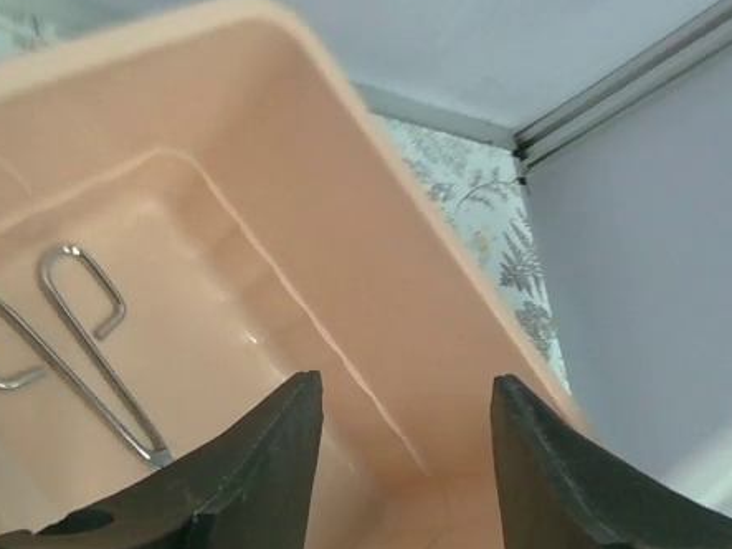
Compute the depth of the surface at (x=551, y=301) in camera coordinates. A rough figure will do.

Approx. 0.67 metres

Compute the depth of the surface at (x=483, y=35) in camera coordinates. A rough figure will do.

Approx. 0.53 metres

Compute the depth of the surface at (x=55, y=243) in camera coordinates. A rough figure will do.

Approx. 0.37 metres

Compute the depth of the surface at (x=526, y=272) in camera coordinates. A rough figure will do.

Approx. 0.61 metres

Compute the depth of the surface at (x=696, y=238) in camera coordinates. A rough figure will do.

Approx. 0.59 metres

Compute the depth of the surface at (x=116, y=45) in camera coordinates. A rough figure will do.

Approx. 0.26 metres

